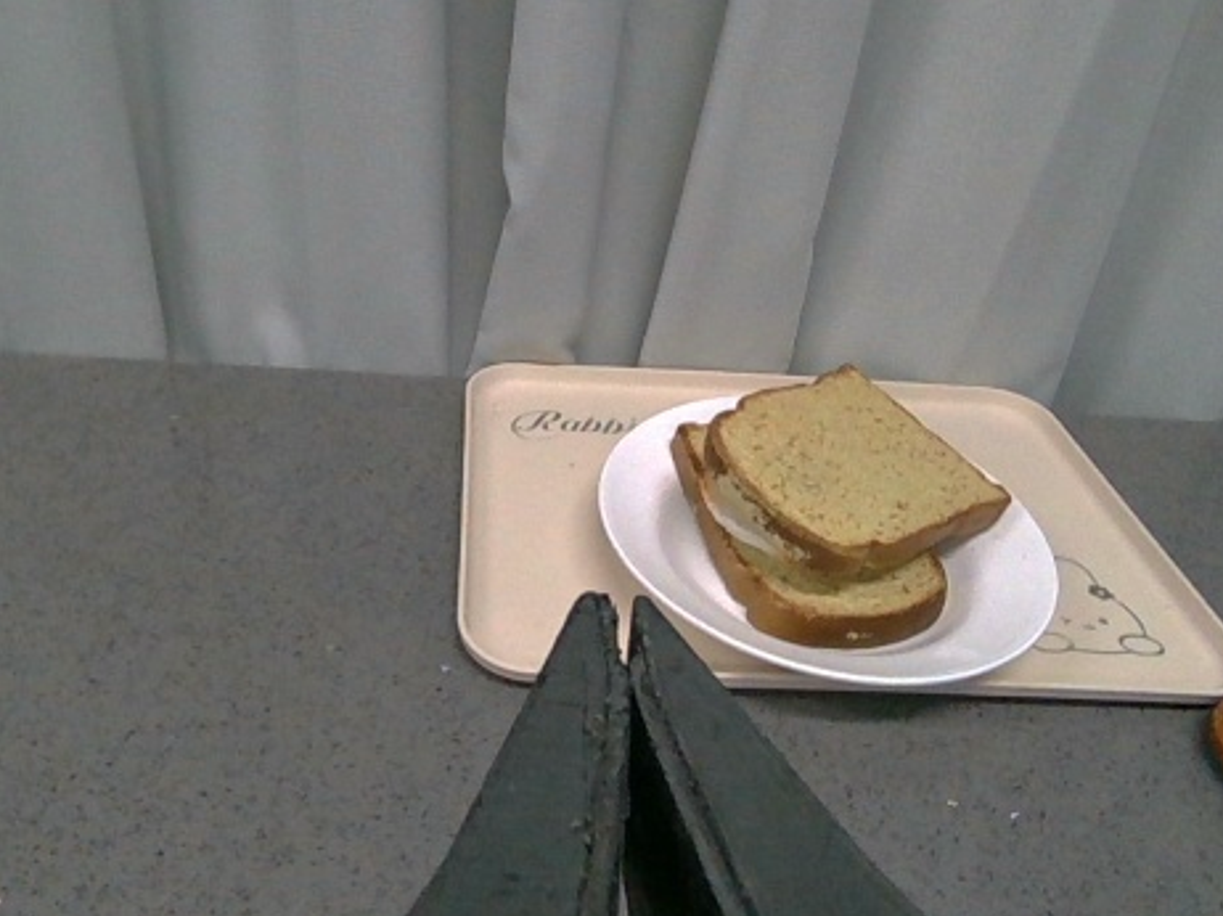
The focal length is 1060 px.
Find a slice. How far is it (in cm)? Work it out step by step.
Location: (829, 459)
Endpoints: (747, 396), (931, 547)
Size in the image = √((931 − 747)² + (547 − 396)²) = 238 px
True size ≈ 11.3 cm
Distance from the camera = focal length × true size ÷ size in the image = 1060 × 11.3 ÷ 238 = 50.3 cm
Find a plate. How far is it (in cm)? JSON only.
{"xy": [999, 604], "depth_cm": 49.7}
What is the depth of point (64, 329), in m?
0.67
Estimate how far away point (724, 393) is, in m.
0.68
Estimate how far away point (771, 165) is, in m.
0.60
